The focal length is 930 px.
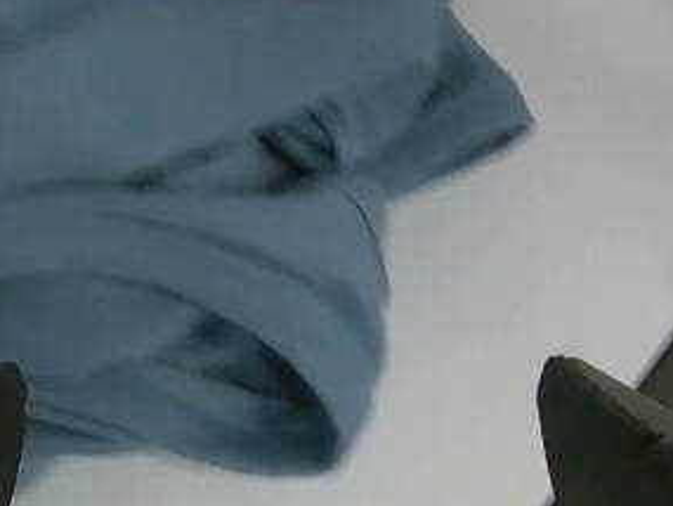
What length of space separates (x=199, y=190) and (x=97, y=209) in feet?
0.099

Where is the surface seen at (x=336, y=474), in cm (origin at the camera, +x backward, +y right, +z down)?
(-32.2, 0.0, 7.7)

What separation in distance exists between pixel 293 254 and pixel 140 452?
8.7cm

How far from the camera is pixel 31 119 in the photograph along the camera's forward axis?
25.1cm

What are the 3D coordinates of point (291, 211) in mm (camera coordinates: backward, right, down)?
(-273, -14, -12)

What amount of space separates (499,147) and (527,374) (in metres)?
0.087

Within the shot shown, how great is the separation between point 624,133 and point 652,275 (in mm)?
57

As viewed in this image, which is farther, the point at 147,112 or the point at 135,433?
the point at 135,433

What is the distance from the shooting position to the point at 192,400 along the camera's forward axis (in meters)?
0.295

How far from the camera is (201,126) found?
0.266 meters

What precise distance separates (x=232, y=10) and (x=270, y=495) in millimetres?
160

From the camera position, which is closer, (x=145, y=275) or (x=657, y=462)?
(x=657, y=462)

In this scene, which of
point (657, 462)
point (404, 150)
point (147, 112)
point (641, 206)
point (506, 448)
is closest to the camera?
point (657, 462)

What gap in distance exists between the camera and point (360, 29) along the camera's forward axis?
0.281 metres

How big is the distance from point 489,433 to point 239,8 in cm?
17.7

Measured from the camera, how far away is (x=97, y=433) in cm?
28.1

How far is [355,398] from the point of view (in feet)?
0.954

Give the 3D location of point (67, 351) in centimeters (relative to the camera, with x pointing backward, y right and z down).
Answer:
(-26.4, -7.9, 2.9)

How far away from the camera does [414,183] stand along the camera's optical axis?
1.023 feet

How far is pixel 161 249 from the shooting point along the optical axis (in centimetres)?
26.4

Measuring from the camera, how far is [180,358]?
11.44 inches

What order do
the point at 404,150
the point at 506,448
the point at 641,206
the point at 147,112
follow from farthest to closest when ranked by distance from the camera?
1. the point at 641,206
2. the point at 506,448
3. the point at 404,150
4. the point at 147,112

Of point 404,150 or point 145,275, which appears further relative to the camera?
point 404,150
